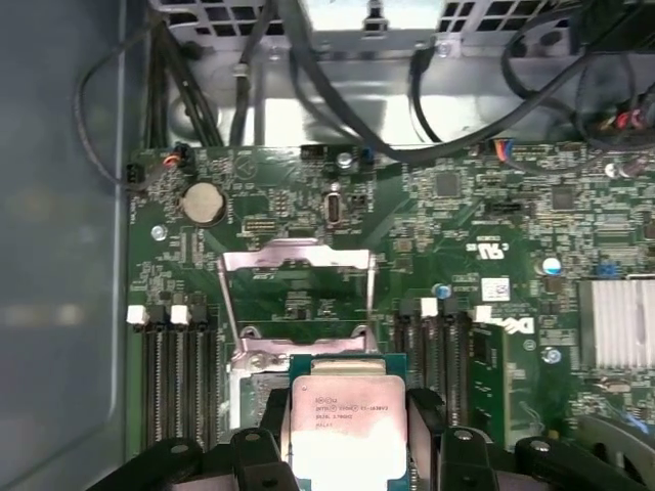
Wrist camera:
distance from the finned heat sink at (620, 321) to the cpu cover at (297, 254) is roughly 157 mm
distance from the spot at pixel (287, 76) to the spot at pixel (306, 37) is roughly 91 mm
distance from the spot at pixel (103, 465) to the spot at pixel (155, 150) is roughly 154 mm
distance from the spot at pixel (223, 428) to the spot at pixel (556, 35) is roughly 269 mm
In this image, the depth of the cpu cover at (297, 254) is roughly 202 mm.
